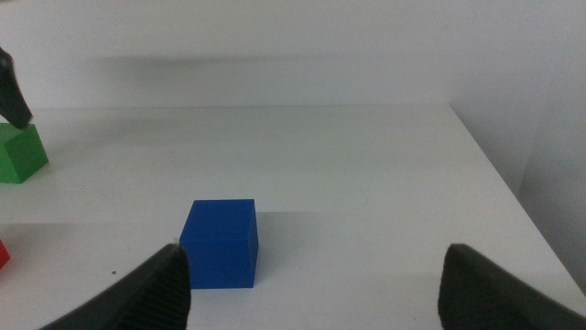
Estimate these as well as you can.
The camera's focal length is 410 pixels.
To grasp the blue cube at column 220, row 243, the jaws have to slide left.
The lateral correction needed for the green cube at column 18, row 150 is to the left.
Along the gripper's pointing direction, the blue cube at column 220, row 243 lies ahead of the fingertips by 15 cm.
The approach-axis offset between the TCP and the green cube at column 18, row 150 is 32 cm.
